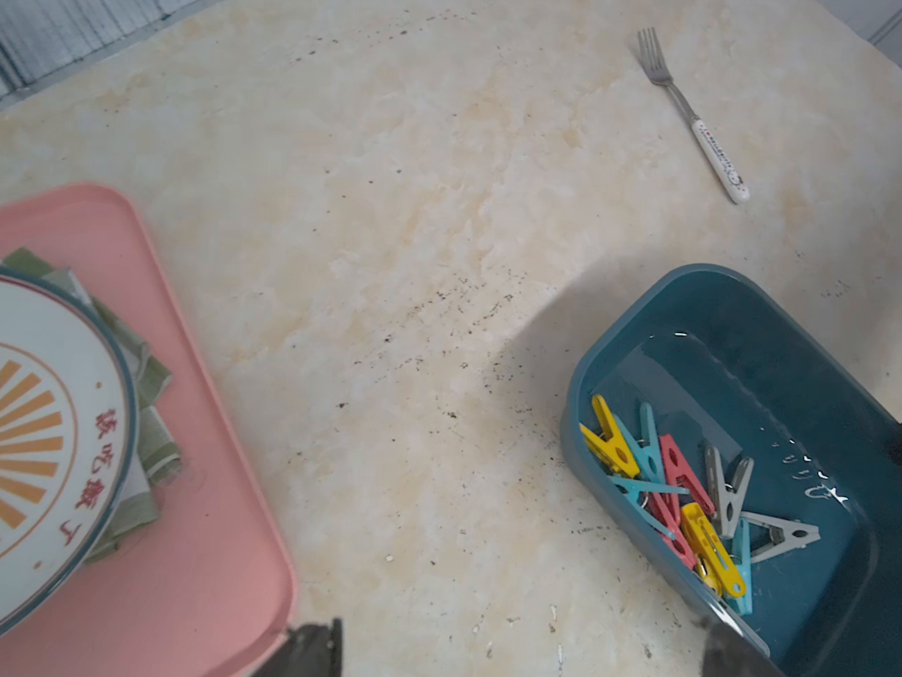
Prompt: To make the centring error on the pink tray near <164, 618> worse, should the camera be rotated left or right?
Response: right

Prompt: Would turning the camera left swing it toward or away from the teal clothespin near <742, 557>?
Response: away from

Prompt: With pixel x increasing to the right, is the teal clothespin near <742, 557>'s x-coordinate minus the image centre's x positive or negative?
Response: positive

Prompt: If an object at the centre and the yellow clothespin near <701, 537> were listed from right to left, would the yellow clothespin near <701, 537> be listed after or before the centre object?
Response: before

